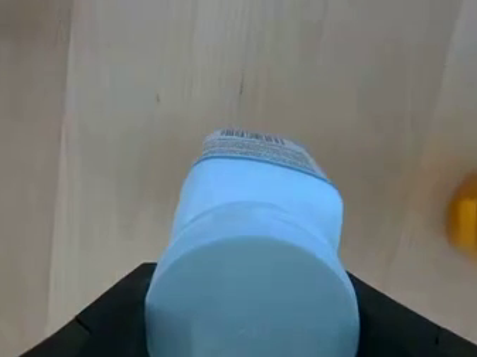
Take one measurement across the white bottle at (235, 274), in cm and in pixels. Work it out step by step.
Actual size ≈ 3.4 cm
Edge pixels: (166, 251), (357, 314)
Size in pixels = √((357 - 166)² + (314 - 251)²) = 201 px
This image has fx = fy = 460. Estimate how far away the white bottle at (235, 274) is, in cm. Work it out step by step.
Distance = focal length × actual size / size in pixels = 460 × 3.4 / 201 = 7.8 cm
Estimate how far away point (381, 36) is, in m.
0.164
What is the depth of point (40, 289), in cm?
20.0
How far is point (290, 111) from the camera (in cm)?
17.3
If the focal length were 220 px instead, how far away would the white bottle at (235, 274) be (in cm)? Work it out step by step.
Distance = focal length × actual size / size in pixels = 220 × 3.4 / 201 = 3.7 cm
